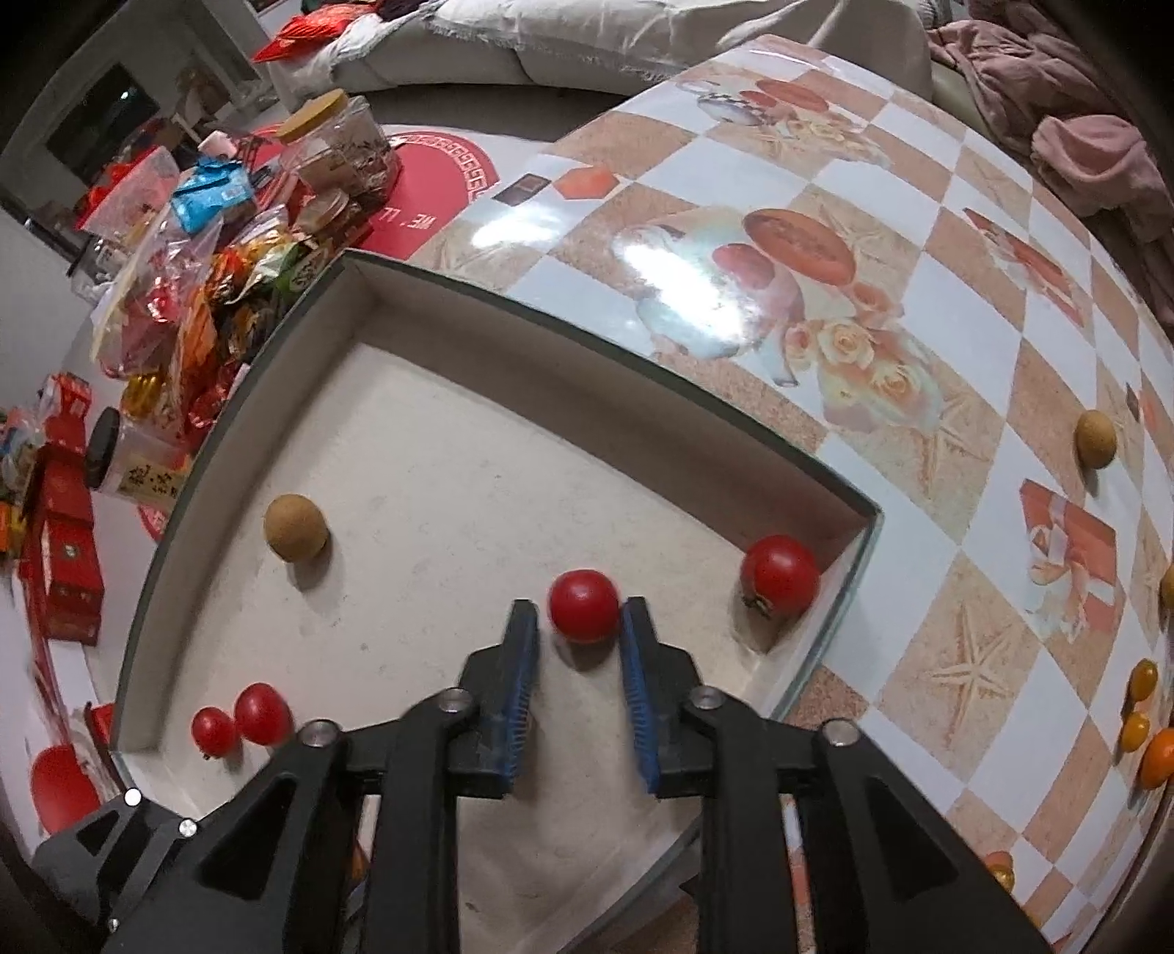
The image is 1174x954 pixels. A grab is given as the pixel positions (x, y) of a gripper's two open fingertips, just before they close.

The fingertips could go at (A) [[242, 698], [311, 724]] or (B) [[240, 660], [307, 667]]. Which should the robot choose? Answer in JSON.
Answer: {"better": "A", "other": "slips"}

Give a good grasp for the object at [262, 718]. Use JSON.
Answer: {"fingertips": [[263, 666], [288, 757]]}

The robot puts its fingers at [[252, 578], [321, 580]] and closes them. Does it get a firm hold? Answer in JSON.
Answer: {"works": false, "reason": "slips"}

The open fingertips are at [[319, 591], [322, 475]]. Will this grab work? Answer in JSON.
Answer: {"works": true}

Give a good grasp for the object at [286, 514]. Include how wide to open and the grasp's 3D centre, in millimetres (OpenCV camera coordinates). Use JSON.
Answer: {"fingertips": [[293, 591], [322, 474]], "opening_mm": 46, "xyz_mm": [-100, 12, 146]}

